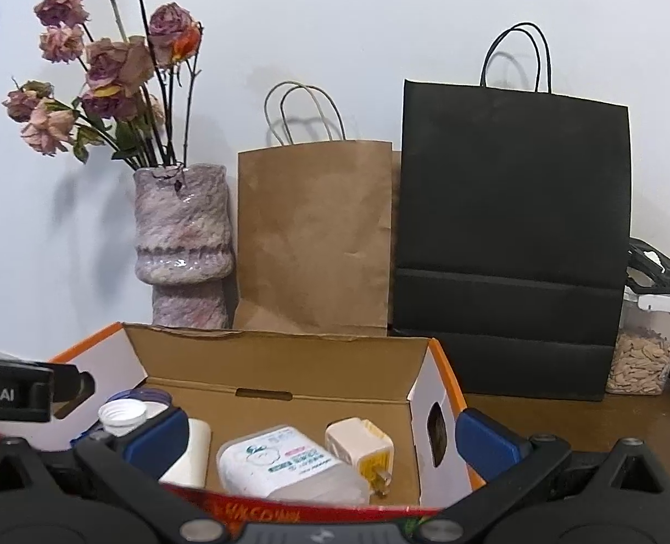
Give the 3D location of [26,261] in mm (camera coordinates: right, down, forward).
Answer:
(-679, -44, 716)

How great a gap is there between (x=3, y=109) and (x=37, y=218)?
32.8 cm

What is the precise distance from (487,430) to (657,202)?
1.742 ft

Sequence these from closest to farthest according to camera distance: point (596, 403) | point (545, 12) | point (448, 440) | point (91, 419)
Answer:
point (448, 440)
point (91, 419)
point (596, 403)
point (545, 12)

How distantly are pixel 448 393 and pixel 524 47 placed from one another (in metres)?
0.452

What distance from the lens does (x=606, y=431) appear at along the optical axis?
311 mm

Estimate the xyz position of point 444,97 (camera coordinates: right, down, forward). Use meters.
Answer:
(0.113, -0.182, 0.385)

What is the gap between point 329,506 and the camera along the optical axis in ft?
0.510

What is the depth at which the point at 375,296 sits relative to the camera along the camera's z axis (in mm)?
463

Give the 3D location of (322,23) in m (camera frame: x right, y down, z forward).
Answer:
(-0.015, -0.349, 0.493)

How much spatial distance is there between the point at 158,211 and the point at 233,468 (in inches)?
13.37

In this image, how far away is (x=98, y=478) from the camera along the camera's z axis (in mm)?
63

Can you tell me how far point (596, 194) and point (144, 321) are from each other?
2.249 ft

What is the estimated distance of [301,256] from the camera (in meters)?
0.484

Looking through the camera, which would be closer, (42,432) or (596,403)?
(42,432)

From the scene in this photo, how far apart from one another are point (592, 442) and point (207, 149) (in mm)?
603

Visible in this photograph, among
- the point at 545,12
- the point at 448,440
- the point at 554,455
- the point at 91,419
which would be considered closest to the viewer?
the point at 554,455

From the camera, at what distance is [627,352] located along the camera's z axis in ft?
1.221

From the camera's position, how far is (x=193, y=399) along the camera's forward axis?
378mm

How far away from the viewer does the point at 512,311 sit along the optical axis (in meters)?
0.391

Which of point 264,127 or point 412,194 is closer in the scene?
point 412,194

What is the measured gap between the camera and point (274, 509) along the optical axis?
15.7 cm

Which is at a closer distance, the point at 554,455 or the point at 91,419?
the point at 554,455
